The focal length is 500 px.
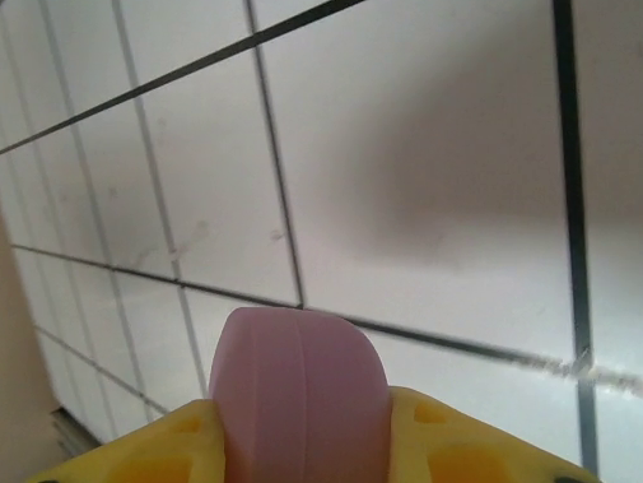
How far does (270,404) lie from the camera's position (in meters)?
0.071

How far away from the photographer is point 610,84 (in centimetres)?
10.2

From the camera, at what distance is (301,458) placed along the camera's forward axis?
70mm

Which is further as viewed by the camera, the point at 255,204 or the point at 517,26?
the point at 255,204

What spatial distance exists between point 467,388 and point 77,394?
0.490m

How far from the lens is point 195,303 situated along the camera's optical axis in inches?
10.17

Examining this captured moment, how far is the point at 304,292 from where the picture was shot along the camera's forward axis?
7.49 inches

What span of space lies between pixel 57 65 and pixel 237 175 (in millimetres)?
192

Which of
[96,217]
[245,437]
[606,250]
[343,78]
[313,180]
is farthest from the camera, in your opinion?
[96,217]

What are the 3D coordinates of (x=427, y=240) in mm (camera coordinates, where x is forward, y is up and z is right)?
(144, 0, 30)

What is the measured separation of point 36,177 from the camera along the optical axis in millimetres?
413

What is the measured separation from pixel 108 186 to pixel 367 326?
206 millimetres

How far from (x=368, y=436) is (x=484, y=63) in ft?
0.291

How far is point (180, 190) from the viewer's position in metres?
0.239

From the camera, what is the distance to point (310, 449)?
0.070 metres

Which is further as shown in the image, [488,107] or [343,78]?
[343,78]

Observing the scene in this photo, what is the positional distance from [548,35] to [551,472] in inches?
3.40

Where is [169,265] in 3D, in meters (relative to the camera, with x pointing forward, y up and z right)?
(0.269, -0.013, -0.082)

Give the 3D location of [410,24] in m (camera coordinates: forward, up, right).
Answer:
(0.130, 0.055, 0.023)

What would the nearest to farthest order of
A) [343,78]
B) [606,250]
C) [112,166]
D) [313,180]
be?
[606,250] < [343,78] < [313,180] < [112,166]

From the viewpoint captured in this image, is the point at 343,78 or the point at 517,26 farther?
the point at 343,78

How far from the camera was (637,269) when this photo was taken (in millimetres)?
108

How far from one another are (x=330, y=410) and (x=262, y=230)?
0.132 m
